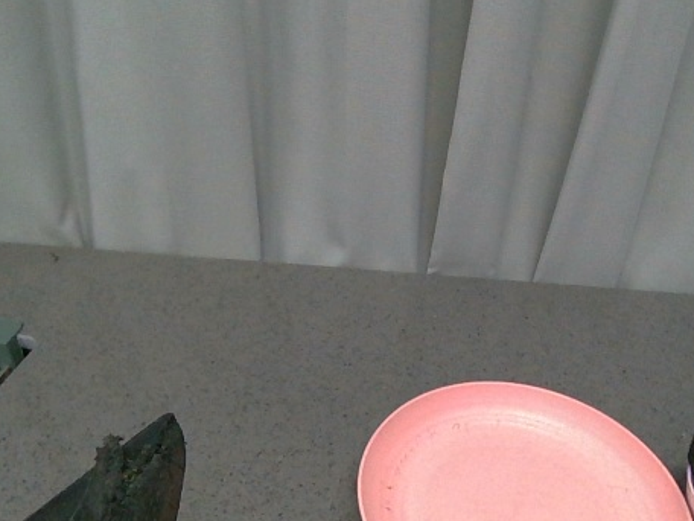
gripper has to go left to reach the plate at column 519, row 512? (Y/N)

N

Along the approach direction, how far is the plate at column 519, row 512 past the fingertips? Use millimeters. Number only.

223

